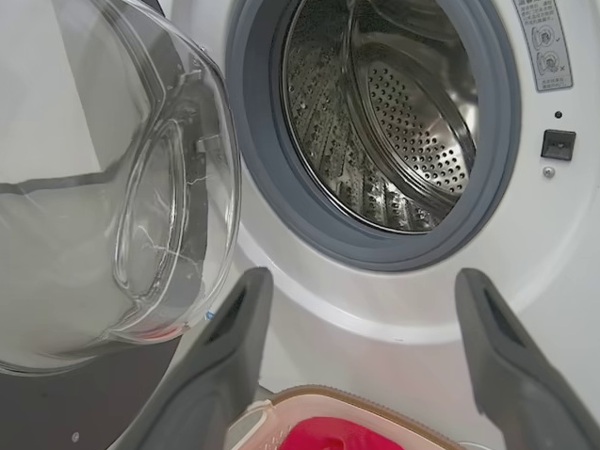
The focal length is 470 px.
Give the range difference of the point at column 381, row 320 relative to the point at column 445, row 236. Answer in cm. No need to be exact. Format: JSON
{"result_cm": 10}

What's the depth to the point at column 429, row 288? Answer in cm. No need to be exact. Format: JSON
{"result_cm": 45}

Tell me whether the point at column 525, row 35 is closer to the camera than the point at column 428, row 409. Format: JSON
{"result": true}

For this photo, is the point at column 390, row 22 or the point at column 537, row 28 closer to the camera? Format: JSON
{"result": "point at column 537, row 28"}

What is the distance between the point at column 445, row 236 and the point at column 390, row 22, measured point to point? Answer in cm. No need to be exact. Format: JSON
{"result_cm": 39}

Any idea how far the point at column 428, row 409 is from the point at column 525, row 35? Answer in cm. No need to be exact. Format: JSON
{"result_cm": 38}

